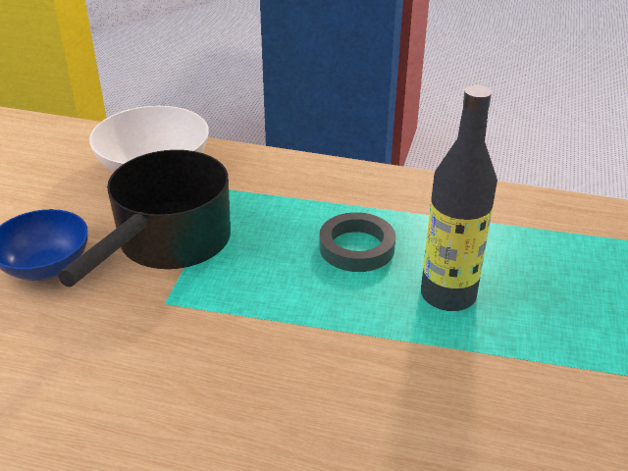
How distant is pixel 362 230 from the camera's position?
1142mm

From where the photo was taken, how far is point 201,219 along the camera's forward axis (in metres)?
1.04

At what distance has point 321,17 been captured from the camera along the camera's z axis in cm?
230.8

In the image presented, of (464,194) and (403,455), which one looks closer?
(403,455)

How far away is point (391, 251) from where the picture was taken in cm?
108.2

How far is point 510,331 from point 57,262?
0.60 metres

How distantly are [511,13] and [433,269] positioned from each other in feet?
12.05

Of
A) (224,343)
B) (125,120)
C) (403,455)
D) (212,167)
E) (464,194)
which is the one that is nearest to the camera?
(403,455)

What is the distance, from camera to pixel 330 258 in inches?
42.50

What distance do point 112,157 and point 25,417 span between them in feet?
1.74

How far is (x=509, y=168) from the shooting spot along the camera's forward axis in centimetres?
299.8

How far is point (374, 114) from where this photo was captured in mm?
2454

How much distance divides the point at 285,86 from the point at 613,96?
1.78 m

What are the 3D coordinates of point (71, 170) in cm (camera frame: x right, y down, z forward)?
(-40.7, -10.9, 128.1)

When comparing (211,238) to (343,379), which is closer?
(343,379)

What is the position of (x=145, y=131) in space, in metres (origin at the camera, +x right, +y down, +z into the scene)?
(-0.293, -0.180, 1.329)

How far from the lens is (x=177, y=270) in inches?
42.31
